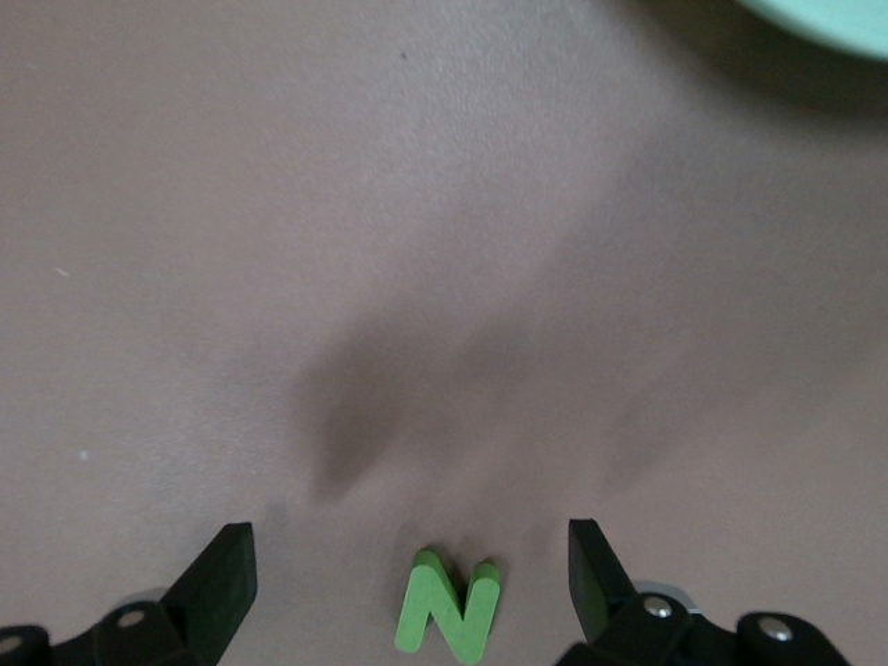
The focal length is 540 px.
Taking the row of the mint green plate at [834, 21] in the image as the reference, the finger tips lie below it.
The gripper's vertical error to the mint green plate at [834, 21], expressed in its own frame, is 14 centimetres up.
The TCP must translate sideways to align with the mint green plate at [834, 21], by 10 centimetres to the right.
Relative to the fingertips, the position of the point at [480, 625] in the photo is lower.
